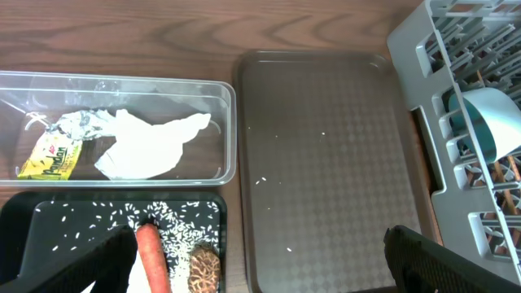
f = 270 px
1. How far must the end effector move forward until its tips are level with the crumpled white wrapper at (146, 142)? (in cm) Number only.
27.2
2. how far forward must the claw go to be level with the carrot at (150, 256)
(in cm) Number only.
16.7
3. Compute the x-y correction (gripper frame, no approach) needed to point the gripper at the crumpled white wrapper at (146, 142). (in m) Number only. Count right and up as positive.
-0.166, -0.090
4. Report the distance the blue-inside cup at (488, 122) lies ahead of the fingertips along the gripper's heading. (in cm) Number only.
26.4
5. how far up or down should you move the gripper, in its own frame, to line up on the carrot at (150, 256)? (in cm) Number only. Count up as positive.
-20.0
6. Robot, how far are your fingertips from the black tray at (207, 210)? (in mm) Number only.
306
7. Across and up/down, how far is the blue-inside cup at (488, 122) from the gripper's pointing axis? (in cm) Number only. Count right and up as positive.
+30.7, -5.5
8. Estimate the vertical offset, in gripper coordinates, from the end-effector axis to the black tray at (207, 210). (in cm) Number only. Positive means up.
-18.0
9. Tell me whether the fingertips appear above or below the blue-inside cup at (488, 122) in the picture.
below
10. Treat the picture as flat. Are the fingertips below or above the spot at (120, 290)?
above
